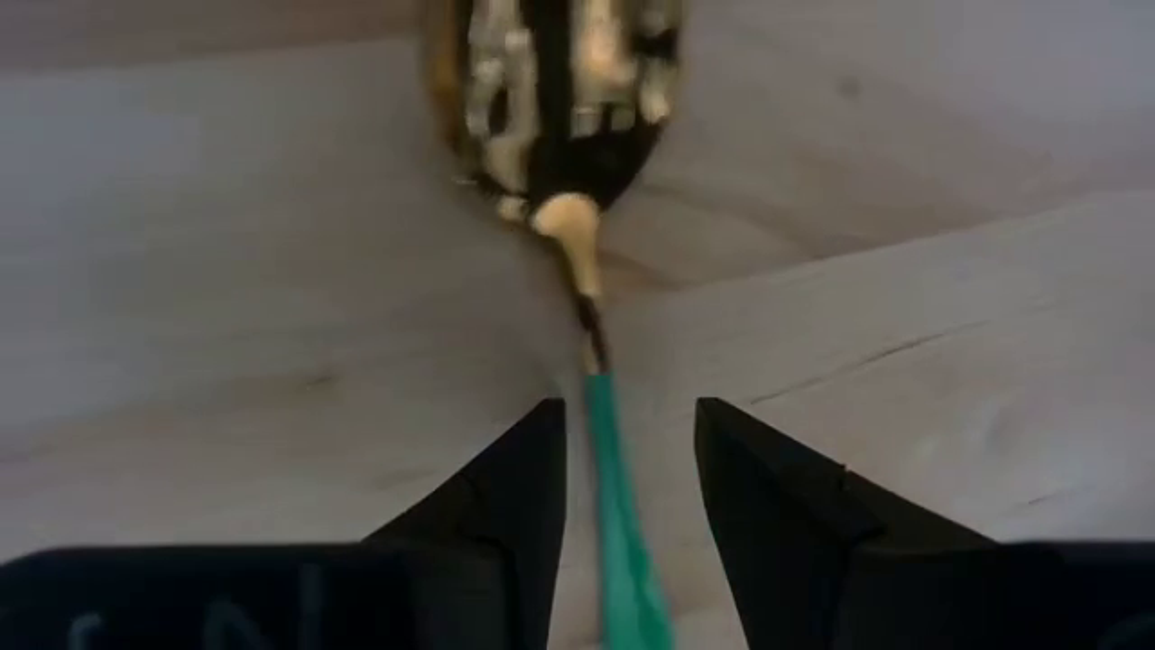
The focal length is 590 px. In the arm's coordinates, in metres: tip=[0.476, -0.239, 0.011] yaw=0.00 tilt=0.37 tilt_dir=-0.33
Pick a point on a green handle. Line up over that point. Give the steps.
Green handle: at (610, 497)
Spot straight below the gripper: (623, 415)
Offset right in the image ≈ -0.003 m
Offset up in the image ≈ -0.019 m
Image right, in the arm's axes = (cos(yaw), sin(yaw)) = (cos(0.00), sin(0.00)) = (1.000, 0.000)
Image up, in the arm's axes = (-sin(yaw), cos(yaw)) = (0.000, 1.000)
Move = offset right · image right + offset up · image up = -0.003 · (1.000, 0.000) + (-0.019) · (0.000, 1.000) = (-0.003, -0.019) m
Goal = tip + move = (0.476, -0.239) + (-0.003, -0.019) = (0.473, -0.258) m
Distance to move = √((-0.003)² + (-0.019)²) = 0.019 m
Already lined up (within 0.02 m)? 0.019 < 0.02, so yes
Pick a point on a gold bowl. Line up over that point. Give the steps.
Gold bowl: at (549, 91)
Spot straight below the gripper: (623, 415)
Offset right in the image ≈ -0.014 m
Offset up in the image ≈ 0.060 m
Image right, in the arm's axes = (cos(yaw), sin(yaw)) = (cos(0.00), sin(0.00)) = (1.000, 0.000)
Image up, in the arm's axes = (-sin(yaw), cos(yaw)) = (0.000, 1.000)
Move = offset right · image right + offset up · image up = -0.014 · (1.000, 0.000) + 0.060 · (0.000, 1.000) = (-0.014, 0.060) m
Goal = tip + move = (0.476, -0.239) + (-0.014, 0.060) = (0.462, -0.179) m
Distance to move = √((-0.014)² + 0.060²) = 0.062 m
Already lined up (within 0.02 m)? 0.062 ≥ 0.02, so no
